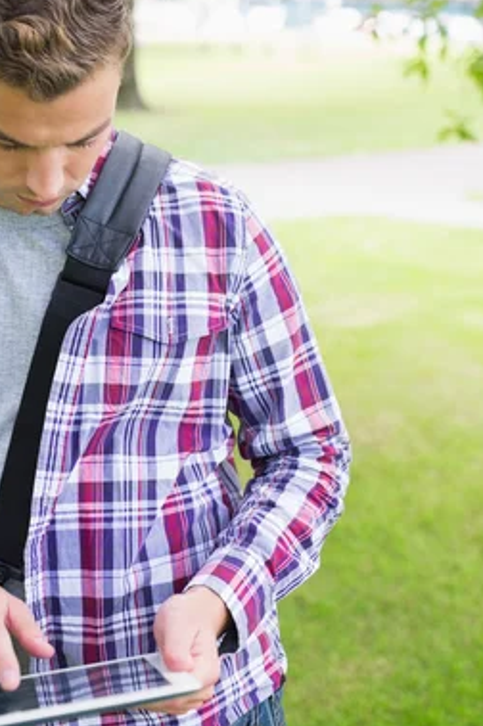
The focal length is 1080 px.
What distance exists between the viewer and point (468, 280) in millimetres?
9538

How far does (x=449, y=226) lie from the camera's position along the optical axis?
1162 cm

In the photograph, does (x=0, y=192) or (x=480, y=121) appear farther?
(x=480, y=121)

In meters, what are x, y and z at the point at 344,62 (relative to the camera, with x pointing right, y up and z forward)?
(4.22, 12.35, 43.94)

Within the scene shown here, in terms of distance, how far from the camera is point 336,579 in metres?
4.72

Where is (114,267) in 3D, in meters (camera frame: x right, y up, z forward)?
(-0.18, 0.13, 1.49)

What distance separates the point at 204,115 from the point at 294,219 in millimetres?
12730

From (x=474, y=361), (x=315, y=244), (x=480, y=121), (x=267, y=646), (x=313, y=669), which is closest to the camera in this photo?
(x=267, y=646)

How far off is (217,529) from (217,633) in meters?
0.19

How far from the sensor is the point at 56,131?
4.61 feet

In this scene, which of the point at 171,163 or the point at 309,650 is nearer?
the point at 171,163

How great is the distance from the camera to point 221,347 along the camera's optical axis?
5.15 ft

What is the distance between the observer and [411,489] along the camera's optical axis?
5.50 metres

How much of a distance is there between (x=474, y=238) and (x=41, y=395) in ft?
32.9

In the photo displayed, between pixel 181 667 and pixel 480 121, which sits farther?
pixel 480 121

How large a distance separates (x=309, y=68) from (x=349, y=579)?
38.8 m

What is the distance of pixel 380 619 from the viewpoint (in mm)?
4412

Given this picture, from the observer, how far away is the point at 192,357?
1540 mm

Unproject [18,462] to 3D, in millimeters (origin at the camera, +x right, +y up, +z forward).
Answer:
(-311, -139, 1502)

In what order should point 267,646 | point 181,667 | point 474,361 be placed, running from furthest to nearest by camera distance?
point 474,361 → point 267,646 → point 181,667

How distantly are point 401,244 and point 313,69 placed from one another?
1220 inches

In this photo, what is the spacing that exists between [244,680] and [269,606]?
14 cm

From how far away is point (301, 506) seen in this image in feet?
5.13
